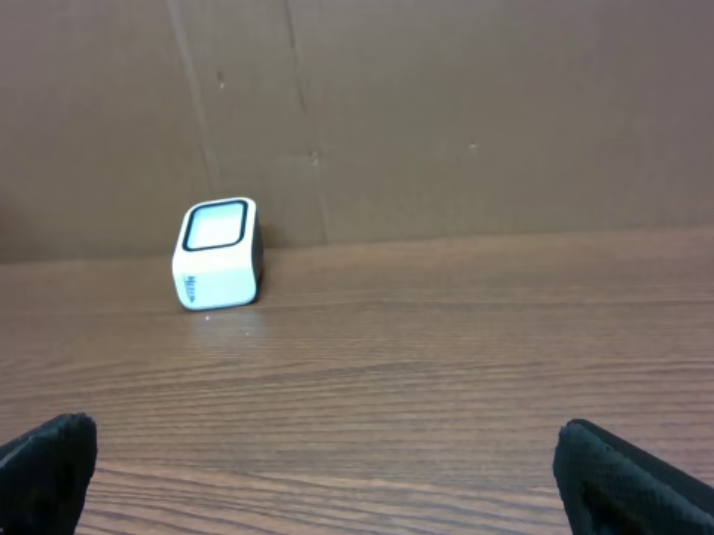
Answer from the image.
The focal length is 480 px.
- How far back from the lens is the point at (36, 251)? Answer in a sentence.
- From where the picture was taken, the point at (36, 251) is about 75.4 cm away.
- Determine the additional camera distance of the point at (542, 303) over the point at (201, 500). Answer in a sentence.
- Relative to the point at (201, 500), the point at (542, 303) is further back by 15.6 cm.
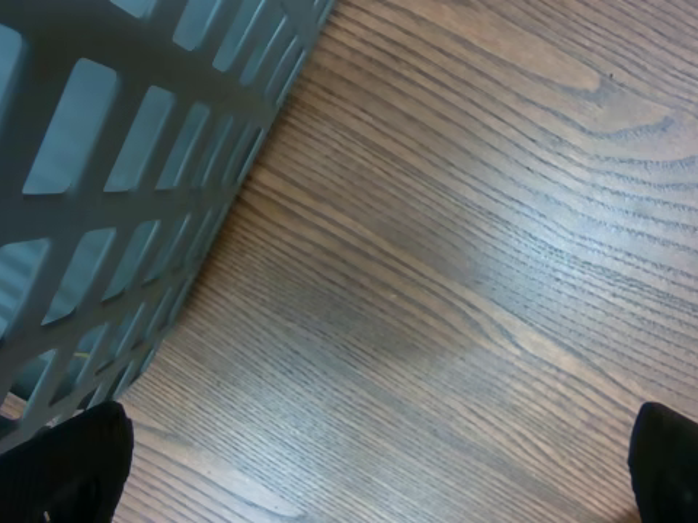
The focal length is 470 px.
- How far back from the lens is the point at (287, 100)? Answer in a sentence.
- From where the picture was taken, the point at (287, 100) is about 24.8 cm away.
- Determine the additional camera distance of the point at (314, 388) over the point at (595, 80). Answer in a sentence.
- Relative to the point at (595, 80), the point at (314, 388) is further back by 4.4 cm.
